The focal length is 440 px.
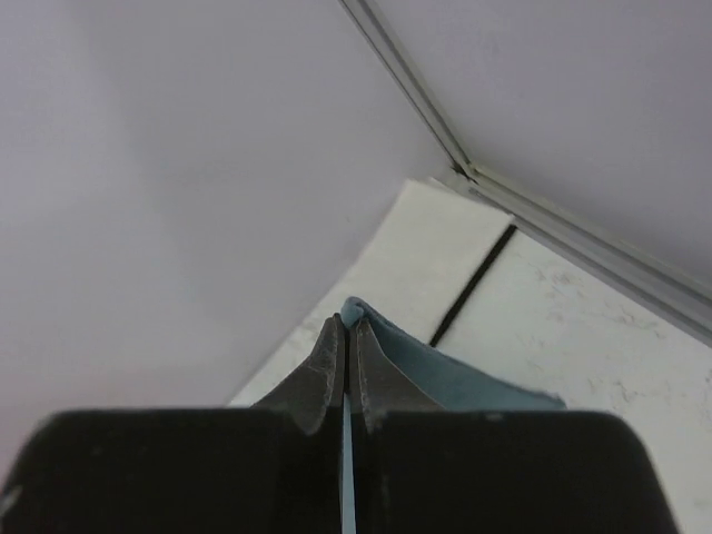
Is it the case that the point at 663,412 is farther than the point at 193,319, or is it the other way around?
the point at 193,319

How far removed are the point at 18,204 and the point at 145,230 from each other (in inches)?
5.59

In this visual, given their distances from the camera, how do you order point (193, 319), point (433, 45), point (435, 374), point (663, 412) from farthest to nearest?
point (193, 319) > point (433, 45) > point (663, 412) > point (435, 374)

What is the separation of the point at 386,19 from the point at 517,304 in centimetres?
41.8

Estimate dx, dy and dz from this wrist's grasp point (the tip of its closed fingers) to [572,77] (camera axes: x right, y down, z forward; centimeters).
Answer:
(19.6, -19.0, 23.4)

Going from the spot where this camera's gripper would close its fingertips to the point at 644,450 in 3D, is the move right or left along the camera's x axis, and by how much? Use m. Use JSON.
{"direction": "right", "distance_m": 0.024}

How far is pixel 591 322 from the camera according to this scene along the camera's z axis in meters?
0.530

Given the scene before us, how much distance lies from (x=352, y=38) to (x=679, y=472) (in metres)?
0.631

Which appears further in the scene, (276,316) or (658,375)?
(276,316)

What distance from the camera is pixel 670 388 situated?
45.6cm

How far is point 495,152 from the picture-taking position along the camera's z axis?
661 mm

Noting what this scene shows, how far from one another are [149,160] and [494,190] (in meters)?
0.530

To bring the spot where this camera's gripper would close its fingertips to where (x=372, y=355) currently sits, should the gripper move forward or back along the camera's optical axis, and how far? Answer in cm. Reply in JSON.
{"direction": "back", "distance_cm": 4.2}

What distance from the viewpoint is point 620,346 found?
500mm

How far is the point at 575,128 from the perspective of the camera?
44.2cm

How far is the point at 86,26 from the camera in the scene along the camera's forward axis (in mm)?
450

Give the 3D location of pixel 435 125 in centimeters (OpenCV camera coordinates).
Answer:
(13.5, -23.6, 71.7)

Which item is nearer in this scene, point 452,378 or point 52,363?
point 452,378

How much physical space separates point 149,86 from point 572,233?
579 mm

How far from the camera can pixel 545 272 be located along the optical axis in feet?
1.938

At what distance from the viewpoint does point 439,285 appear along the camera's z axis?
64.5 centimetres

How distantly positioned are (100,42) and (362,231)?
1.538 feet

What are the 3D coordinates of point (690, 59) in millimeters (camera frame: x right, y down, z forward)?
(219, -136, 280)

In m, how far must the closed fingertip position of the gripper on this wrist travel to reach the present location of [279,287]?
0.628

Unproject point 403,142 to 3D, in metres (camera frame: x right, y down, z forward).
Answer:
(0.082, -0.209, 0.725)

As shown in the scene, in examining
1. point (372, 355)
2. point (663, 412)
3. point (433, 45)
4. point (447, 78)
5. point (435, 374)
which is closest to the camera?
point (372, 355)

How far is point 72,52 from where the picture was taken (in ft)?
1.496
